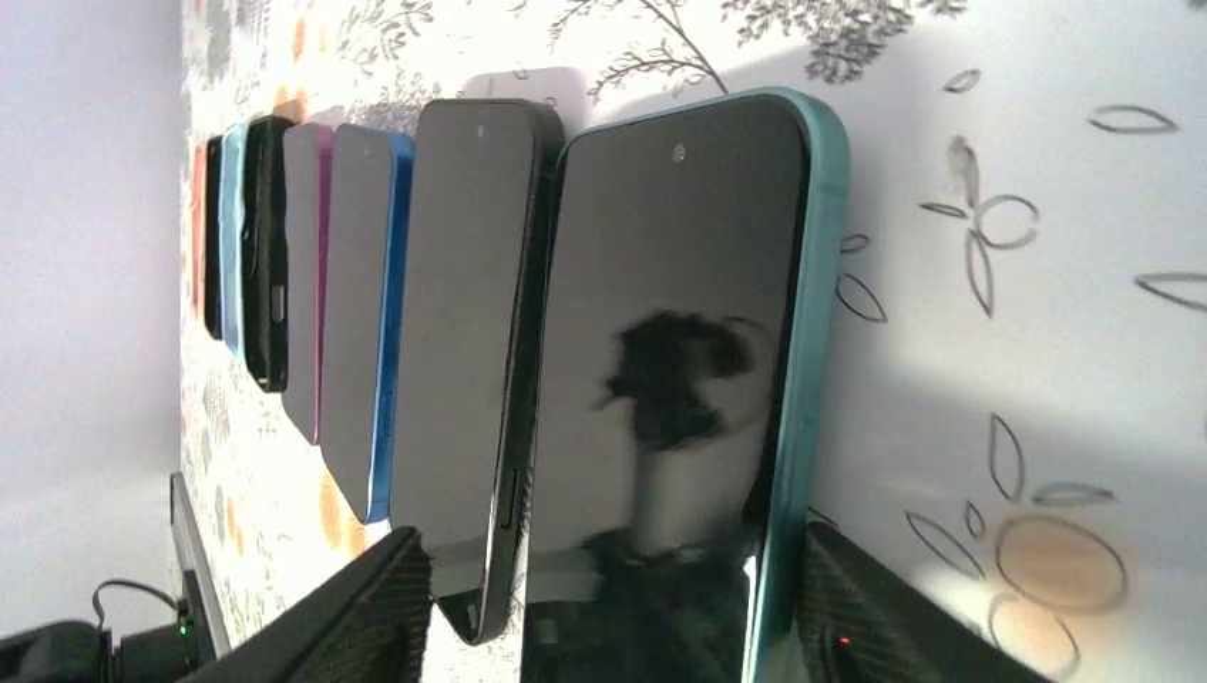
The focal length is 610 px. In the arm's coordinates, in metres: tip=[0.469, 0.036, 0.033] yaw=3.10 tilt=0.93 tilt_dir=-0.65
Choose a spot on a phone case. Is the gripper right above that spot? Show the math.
Phone case: at (262, 241)
Where the gripper would land: (671, 548)
Offset right in the image ≈ -0.321 m
Offset up in the image ≈ 0.106 m
Image right, in the arm's axes = (cos(yaw), sin(yaw)) = (cos(3.10), sin(3.10)) = (-0.999, 0.042)
Image up, in the arm's axes = (-sin(yaw), cos(yaw)) = (-0.042, -0.999)
Move = offset right × image right + offset up × image up = -0.321 × (-0.999, 0.042) + 0.106 × (-0.042, -0.999) = (0.316, -0.119) m
New position = tip + move = (0.469, 0.036) + (0.316, -0.119) = (0.785, -0.083) m
Distance to move = √(0.316² + (-0.119)²) = 0.338 m
Lined up (within 0.02 m)? 0.338 ≥ 0.02, so no
